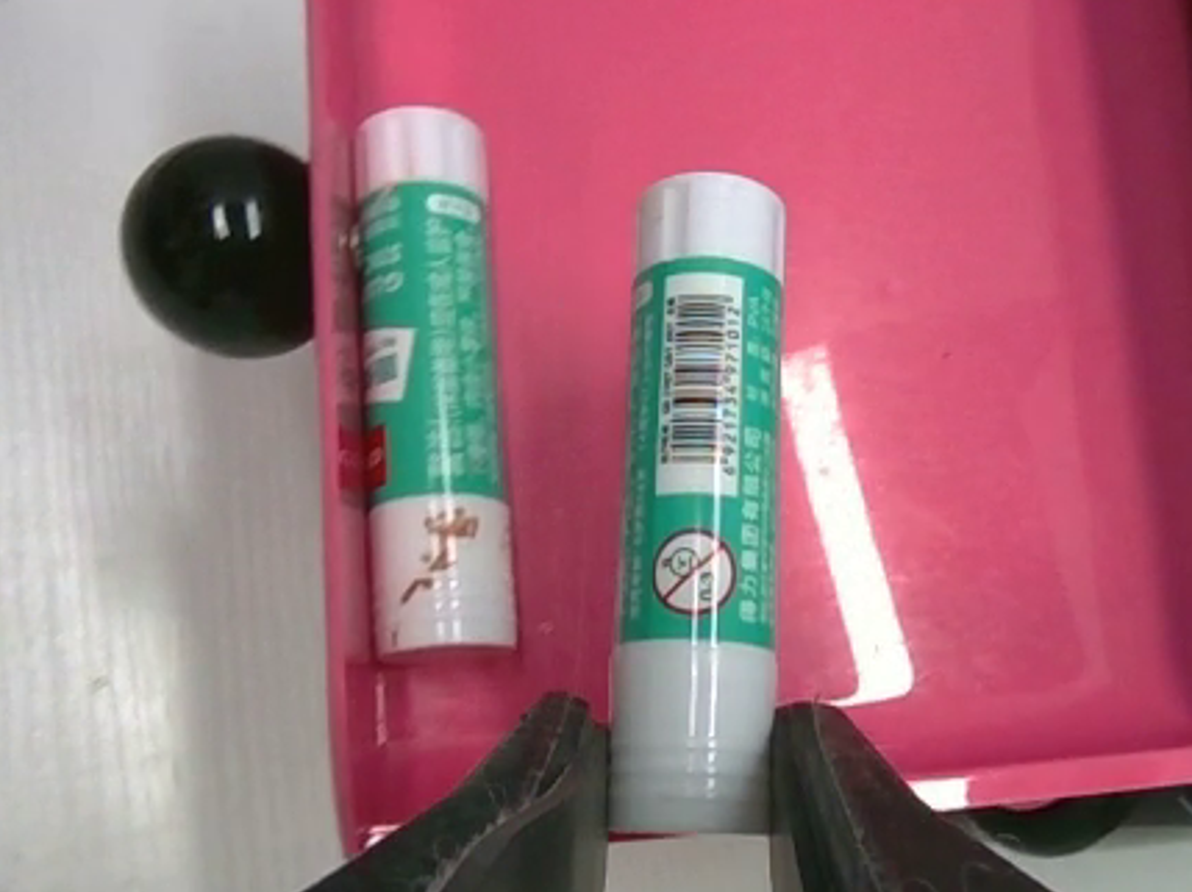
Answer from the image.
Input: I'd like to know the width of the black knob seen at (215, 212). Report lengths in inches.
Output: roughly 1.0in
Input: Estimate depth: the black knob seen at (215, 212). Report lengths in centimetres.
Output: Close to 15.7cm.
